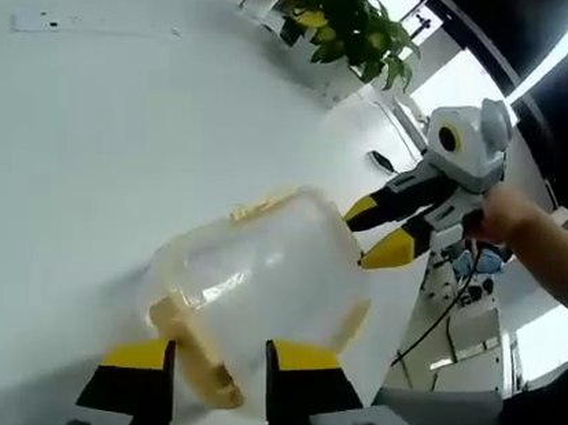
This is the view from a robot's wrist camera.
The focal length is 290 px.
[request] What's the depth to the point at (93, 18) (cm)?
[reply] 27.5 centimetres
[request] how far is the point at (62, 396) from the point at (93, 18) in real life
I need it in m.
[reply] 0.444 metres
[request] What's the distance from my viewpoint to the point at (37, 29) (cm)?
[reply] 19.7 centimetres
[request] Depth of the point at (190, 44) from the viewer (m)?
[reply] 0.400 metres
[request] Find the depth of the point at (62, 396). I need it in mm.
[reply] 104 millimetres
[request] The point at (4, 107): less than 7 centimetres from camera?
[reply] no
